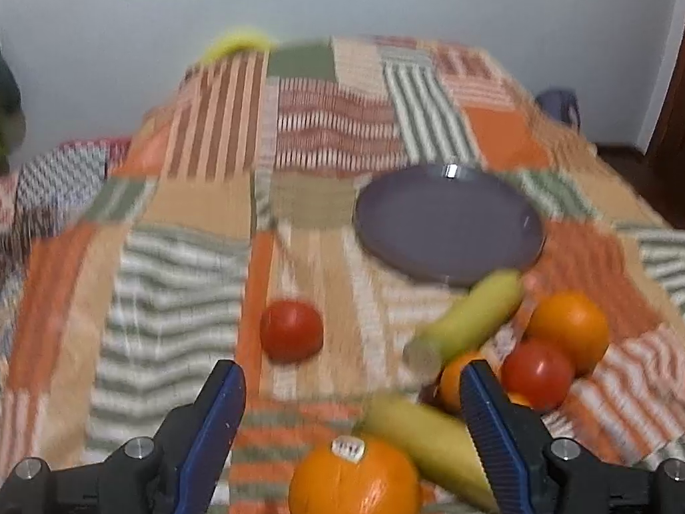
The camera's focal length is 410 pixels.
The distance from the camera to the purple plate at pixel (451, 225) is 40.3 centimeters.
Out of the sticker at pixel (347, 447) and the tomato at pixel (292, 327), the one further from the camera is the tomato.
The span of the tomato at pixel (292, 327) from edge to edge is 4.4 centimeters.
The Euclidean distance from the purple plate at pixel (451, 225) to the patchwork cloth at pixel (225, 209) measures 23.9 centimeters.
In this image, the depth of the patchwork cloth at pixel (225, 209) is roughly 42.6 centimeters.
